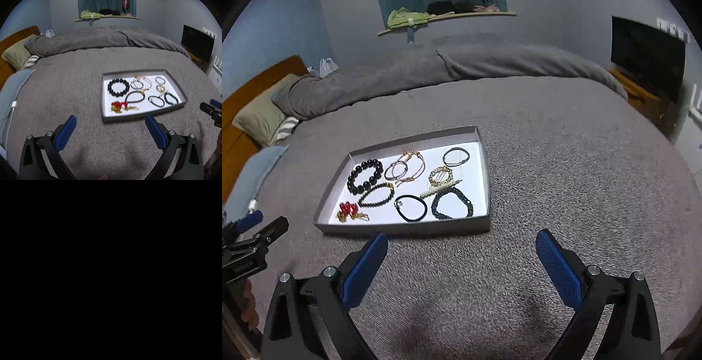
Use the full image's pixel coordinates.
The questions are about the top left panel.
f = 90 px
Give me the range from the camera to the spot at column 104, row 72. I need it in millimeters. about 391 mm
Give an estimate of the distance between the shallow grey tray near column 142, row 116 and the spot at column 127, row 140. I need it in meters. about 0.078 m
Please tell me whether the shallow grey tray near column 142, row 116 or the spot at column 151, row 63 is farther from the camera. the spot at column 151, row 63
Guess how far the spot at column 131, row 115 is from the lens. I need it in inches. about 8.0 in
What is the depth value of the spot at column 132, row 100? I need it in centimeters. about 27.5 cm
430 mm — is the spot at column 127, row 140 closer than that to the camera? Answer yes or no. yes
